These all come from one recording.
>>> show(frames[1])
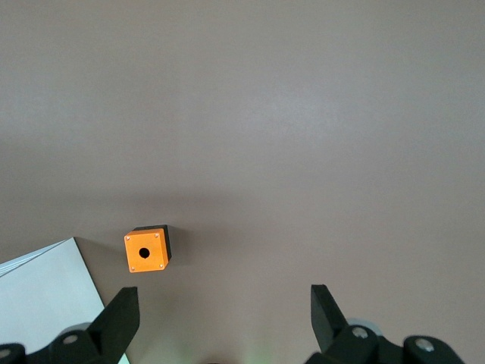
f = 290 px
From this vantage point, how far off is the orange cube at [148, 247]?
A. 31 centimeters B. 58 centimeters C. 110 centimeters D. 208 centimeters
B

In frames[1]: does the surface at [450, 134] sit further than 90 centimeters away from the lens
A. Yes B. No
B

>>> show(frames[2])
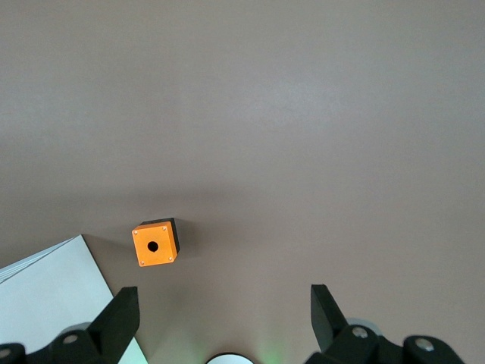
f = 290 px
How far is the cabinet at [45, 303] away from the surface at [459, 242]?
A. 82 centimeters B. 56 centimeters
A

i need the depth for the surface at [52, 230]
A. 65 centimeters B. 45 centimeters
A

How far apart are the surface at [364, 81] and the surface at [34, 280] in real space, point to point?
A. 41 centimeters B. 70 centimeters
B

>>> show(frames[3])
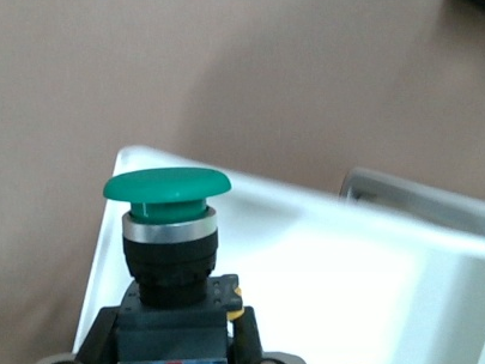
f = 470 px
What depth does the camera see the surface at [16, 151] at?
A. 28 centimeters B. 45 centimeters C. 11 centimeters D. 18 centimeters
A

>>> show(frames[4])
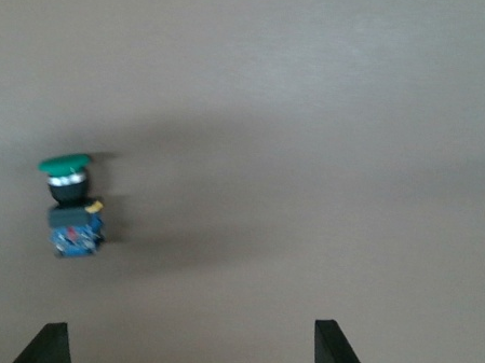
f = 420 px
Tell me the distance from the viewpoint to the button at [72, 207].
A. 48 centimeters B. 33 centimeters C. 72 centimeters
B

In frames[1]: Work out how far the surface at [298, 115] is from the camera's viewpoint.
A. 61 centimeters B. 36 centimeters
A

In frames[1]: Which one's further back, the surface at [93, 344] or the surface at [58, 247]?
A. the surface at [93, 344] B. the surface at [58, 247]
B

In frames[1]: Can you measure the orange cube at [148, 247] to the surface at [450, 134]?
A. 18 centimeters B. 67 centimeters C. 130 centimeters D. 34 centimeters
B

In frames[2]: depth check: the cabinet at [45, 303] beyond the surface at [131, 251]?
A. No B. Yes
A

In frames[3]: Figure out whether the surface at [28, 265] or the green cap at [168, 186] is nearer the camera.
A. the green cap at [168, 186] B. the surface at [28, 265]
A

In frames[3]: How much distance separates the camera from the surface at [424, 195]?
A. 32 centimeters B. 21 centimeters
A

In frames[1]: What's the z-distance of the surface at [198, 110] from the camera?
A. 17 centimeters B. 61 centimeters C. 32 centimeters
B

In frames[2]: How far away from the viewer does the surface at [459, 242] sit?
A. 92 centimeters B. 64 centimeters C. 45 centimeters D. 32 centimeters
B

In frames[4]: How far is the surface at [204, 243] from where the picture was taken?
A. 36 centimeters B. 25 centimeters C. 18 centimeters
A

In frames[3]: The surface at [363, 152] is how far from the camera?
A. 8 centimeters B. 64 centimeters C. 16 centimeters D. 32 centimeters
D

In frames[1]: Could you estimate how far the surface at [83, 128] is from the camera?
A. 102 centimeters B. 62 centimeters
B

